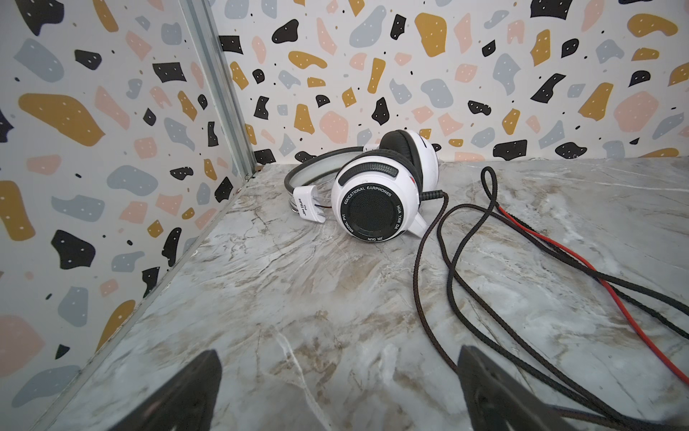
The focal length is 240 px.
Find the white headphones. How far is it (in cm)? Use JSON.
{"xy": [384, 177], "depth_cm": 23.9}
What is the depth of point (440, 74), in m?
0.405
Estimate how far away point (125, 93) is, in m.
0.304
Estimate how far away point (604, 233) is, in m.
0.277
